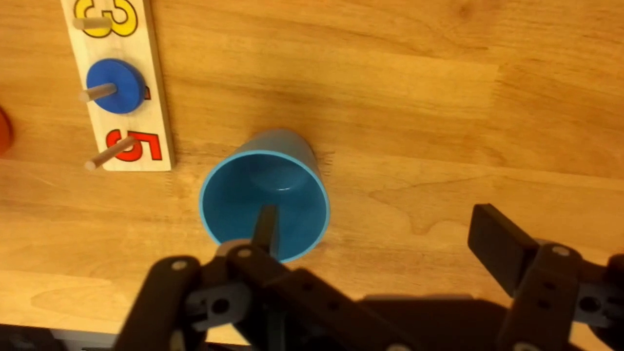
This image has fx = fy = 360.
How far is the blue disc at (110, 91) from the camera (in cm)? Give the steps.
Physical span ≈ 3.9 cm
Opposite edges: (98, 106), (132, 66)
Span in the image = √((132 - 98)² + (106 - 66)²) = 52 px
Depth = focal length · physical span / span in the image = 360 · 3.9 / 52 = 27.0 cm
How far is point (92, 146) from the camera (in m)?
0.289
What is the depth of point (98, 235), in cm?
32.4
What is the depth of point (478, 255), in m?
0.154
